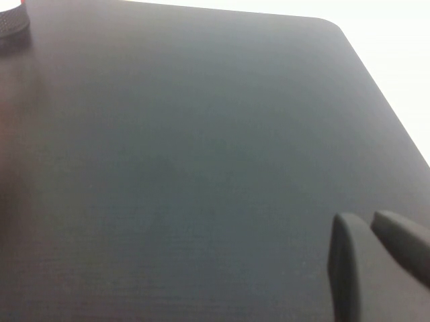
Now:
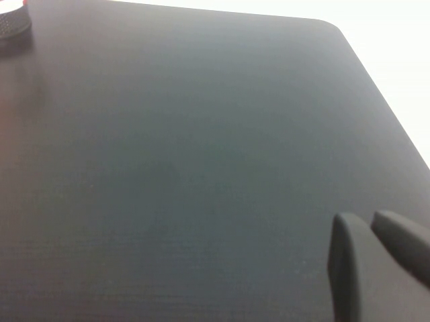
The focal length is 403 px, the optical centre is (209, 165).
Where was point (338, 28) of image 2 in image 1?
[338, 27]
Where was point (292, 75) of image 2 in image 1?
[292, 73]
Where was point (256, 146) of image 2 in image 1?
[256, 145]
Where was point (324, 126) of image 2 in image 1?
[325, 125]
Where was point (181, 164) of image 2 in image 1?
[180, 163]
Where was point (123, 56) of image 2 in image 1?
[122, 54]
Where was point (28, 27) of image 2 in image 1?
[26, 26]
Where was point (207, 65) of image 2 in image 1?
[207, 63]
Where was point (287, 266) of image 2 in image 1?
[288, 267]
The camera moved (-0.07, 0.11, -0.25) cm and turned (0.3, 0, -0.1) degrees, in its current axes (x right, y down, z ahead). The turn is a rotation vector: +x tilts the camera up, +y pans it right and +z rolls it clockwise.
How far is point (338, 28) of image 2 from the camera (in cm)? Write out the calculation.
In image 1: (338, 27)
Lens distortion: small
Corrected for the turn = (338, 27) rotated by (-0.3, 0, 0.1) degrees = (338, 30)
Parallax in y = 30 − 28 = 2 px, too small to triangulate
Depth ≈ 58.6 cm
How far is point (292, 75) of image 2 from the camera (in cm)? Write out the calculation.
In image 1: (292, 73)
Lens distortion: small
Corrected for the turn = (292, 73) rotated by (-0.3, 0, 0.1) degrees = (292, 75)
Parallax in x = 292 − 292 = 0 px, too small to triangulate
Depth ≈ 46.6 cm
